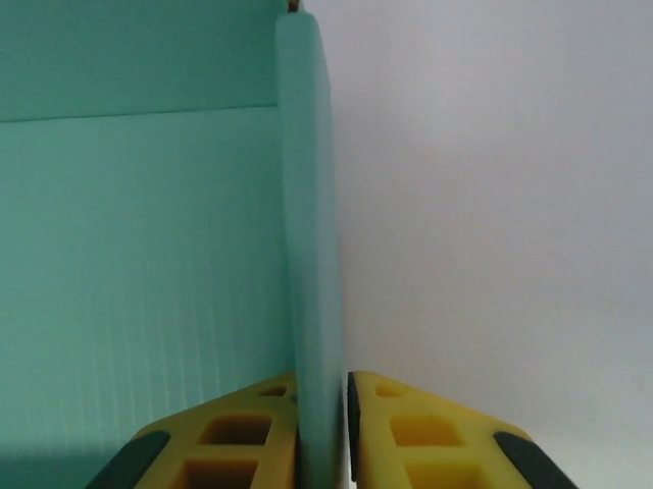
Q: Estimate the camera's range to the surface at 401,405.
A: I'd estimate 0.074 meters.
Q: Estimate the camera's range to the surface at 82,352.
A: I'd estimate 0.105 meters.
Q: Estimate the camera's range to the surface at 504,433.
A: I'd estimate 0.064 meters.
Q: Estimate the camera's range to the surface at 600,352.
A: I'd estimate 0.107 meters.
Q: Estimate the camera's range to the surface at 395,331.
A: I'd estimate 0.106 meters.
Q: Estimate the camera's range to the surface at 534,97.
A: I'd estimate 0.104 meters.
